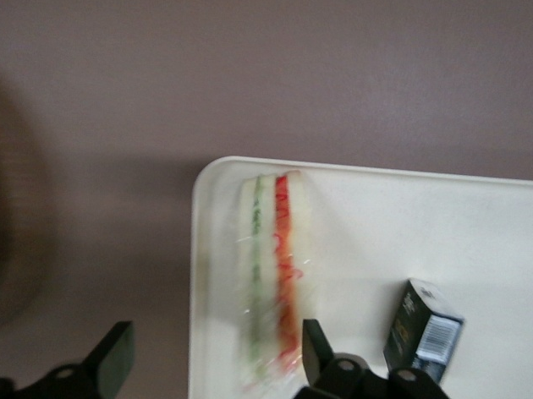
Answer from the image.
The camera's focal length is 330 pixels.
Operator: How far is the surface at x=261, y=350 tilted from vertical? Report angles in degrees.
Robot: 63
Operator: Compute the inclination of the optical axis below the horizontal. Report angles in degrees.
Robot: 79
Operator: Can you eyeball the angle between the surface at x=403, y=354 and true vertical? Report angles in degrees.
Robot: 2
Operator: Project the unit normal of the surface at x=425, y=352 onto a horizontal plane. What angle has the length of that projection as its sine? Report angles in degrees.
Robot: 8
